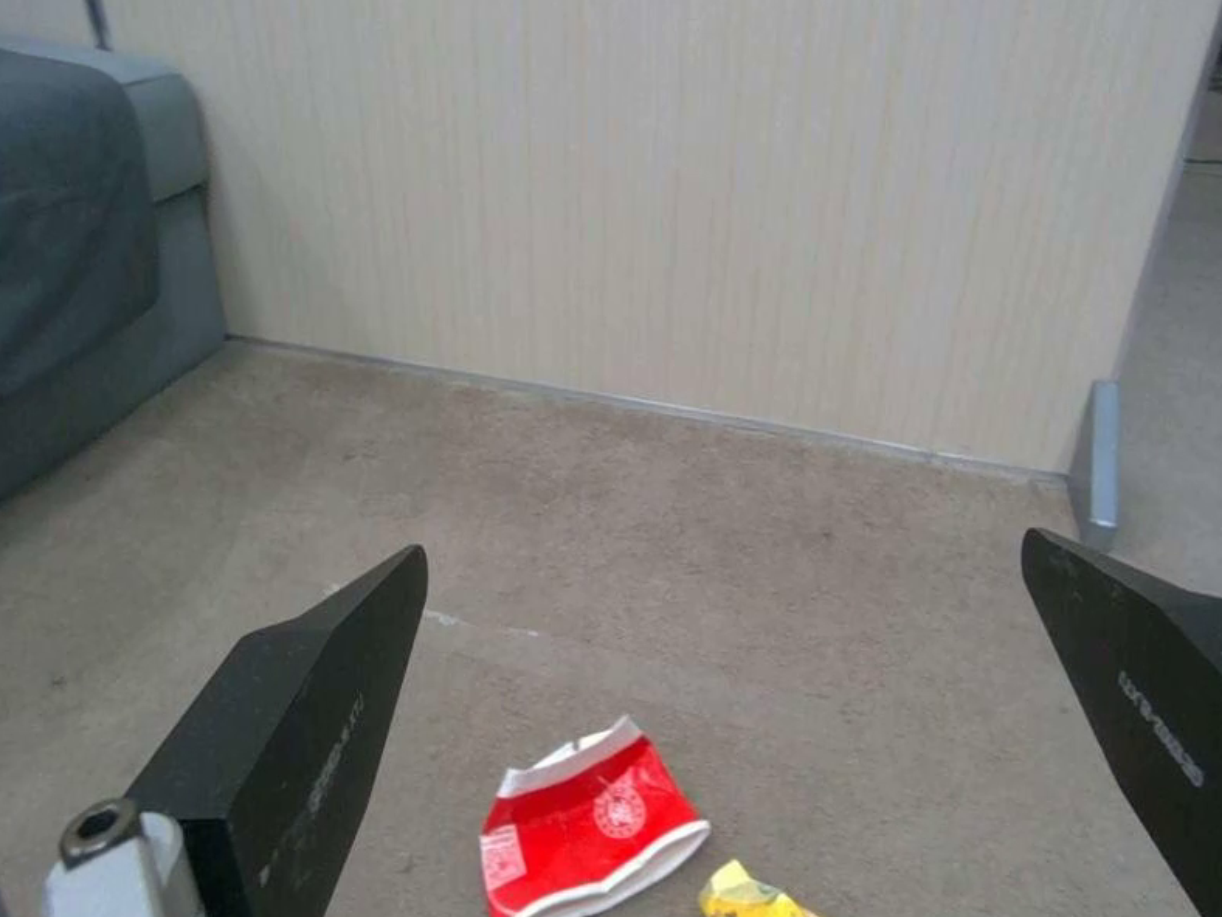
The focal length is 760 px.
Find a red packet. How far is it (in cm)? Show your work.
Location: (588, 829)
Edges: (482, 875), (676, 785)
Size in pixels = sqrt((676 - 482)^2 + (875 - 785)^2) = 214 px
True size: about 15.6 cm
Distance = focal length * true size / size in pixels = 760 * 15.6 / 214 = 55.4 cm
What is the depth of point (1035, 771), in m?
0.664
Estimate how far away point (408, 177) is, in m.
1.017
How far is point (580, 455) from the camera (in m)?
0.986
